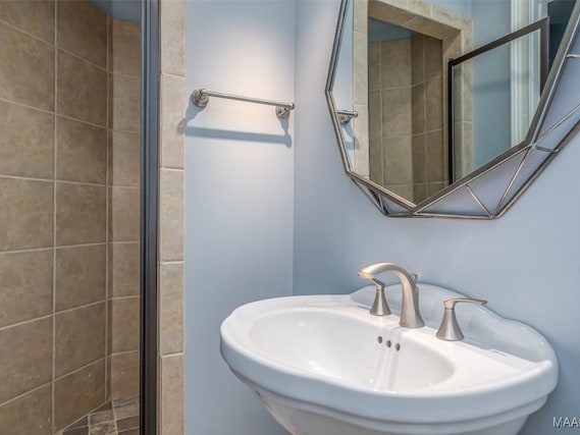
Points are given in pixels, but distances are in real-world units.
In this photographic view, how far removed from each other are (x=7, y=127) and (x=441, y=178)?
1590 millimetres

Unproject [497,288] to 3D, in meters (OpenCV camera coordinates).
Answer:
(0.39, 0.13, 0.73)

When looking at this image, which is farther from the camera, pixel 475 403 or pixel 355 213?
pixel 355 213

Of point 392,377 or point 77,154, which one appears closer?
point 392,377

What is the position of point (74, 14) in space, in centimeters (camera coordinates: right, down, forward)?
(-98, -93, 178)

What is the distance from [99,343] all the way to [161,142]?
129 cm

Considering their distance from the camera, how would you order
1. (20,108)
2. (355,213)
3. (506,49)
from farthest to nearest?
(20,108) → (355,213) → (506,49)

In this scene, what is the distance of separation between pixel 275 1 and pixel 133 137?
3.54 ft

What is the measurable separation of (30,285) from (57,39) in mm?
1065

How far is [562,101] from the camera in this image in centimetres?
63

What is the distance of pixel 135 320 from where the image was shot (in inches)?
80.2

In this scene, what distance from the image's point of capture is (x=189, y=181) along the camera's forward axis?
118 cm

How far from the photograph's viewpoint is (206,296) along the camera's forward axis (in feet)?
3.97

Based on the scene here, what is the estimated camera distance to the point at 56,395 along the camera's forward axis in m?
1.70

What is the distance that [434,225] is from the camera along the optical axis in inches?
33.5

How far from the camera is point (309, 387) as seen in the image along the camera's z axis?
1.76ft

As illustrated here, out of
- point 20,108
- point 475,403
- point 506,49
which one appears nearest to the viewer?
point 475,403

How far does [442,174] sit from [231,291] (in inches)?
29.3

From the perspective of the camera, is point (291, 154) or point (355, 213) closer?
point (355, 213)

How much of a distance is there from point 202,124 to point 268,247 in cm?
45

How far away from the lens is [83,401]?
1.83m

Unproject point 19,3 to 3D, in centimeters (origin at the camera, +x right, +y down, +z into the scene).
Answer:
(-107, -84, 153)

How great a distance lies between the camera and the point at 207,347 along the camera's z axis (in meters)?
1.21
